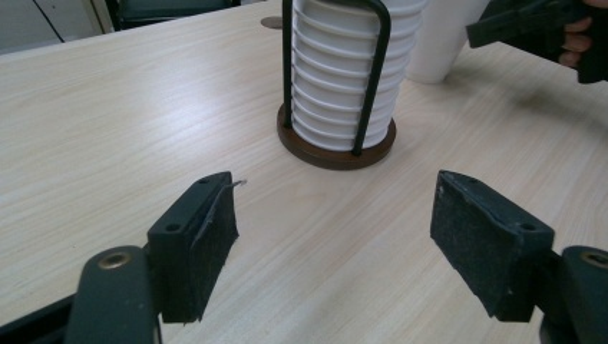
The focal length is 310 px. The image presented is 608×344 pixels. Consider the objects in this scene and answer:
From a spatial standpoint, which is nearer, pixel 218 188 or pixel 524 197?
pixel 218 188

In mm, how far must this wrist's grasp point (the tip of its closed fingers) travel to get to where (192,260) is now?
57

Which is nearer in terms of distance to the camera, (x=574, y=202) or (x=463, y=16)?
(x=574, y=202)

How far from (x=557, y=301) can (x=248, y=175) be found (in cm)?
20.5

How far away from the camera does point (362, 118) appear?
0.22 meters

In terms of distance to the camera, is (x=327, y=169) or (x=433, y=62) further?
(x=433, y=62)

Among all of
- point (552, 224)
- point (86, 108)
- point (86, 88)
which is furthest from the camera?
point (86, 88)

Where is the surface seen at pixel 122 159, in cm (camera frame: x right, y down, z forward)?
(-14.4, -1.0, 24.5)

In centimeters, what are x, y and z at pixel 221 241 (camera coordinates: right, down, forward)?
(-2.3, 2.0, 8.8)

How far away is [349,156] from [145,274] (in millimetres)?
201

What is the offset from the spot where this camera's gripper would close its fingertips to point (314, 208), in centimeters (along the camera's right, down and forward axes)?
(-0.2, 1.9, 11.2)

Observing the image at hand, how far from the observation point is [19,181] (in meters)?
0.22

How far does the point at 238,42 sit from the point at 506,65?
0.36 metres

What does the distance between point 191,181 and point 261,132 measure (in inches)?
3.07

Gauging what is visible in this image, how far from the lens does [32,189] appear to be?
0.716ft

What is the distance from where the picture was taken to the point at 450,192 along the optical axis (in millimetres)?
91

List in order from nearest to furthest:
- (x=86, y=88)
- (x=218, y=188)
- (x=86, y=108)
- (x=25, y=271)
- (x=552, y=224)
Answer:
(x=218, y=188)
(x=25, y=271)
(x=552, y=224)
(x=86, y=108)
(x=86, y=88)

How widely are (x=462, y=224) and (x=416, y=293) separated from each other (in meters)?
0.12

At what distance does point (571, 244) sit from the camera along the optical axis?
22.2 centimetres

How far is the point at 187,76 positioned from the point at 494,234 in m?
0.34

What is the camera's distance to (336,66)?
0.20 metres

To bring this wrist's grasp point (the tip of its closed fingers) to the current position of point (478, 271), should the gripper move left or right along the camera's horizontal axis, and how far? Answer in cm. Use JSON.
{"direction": "right", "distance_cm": 3.5}

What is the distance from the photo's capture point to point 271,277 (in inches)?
7.39

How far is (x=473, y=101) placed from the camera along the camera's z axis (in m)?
0.35

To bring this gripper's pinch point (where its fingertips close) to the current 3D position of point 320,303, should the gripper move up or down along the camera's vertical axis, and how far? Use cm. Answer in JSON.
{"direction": "down", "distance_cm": 6.8}

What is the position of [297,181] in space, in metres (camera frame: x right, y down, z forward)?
(-0.005, 0.007, 0.243)

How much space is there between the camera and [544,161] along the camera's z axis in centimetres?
28.3
